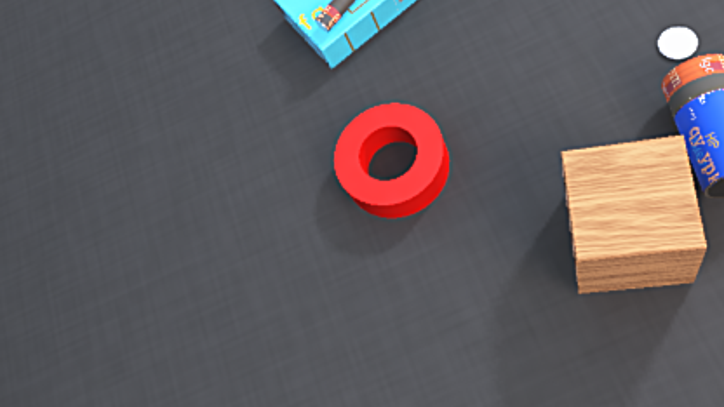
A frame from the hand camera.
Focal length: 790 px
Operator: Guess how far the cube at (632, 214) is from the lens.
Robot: 33.4 cm
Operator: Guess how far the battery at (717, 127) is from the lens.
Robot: 35.9 cm
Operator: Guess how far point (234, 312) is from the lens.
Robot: 42.6 cm
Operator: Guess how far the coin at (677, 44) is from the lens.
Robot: 41.2 cm
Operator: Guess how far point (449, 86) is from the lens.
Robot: 44.2 cm
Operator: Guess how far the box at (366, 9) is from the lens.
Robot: 45.1 cm
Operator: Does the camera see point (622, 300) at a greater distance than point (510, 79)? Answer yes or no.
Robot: No
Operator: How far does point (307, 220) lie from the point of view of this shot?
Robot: 43.5 cm
